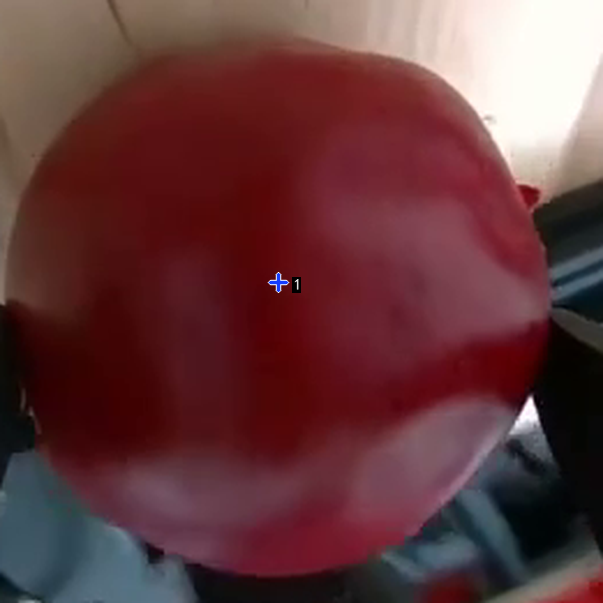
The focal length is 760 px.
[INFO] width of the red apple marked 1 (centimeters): 7.0
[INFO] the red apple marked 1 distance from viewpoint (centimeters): 8.3
